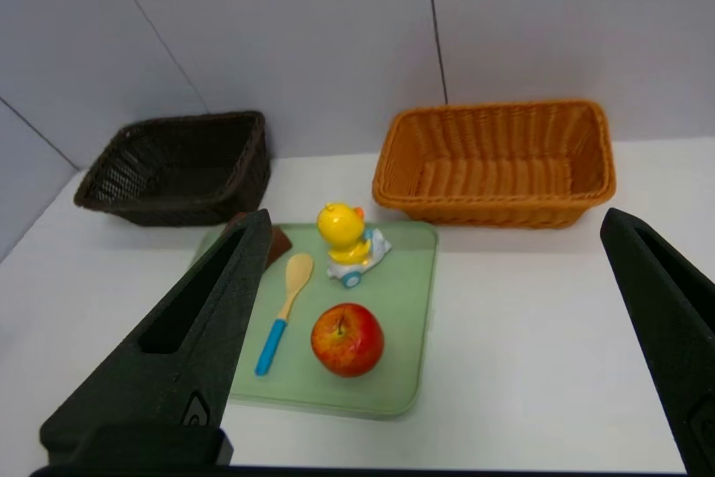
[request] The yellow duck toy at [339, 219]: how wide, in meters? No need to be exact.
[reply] 0.05 m or so.
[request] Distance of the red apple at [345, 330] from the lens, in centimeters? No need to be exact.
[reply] It's 46 cm away.
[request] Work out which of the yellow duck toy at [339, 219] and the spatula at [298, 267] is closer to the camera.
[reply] I'd say the yellow duck toy.
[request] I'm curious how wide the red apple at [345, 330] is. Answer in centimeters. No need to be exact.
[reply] About 8 cm.
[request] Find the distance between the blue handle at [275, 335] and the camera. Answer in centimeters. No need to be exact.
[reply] I'd say 54 cm.
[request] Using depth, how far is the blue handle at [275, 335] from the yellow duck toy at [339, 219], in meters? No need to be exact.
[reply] I get 0.17 m.
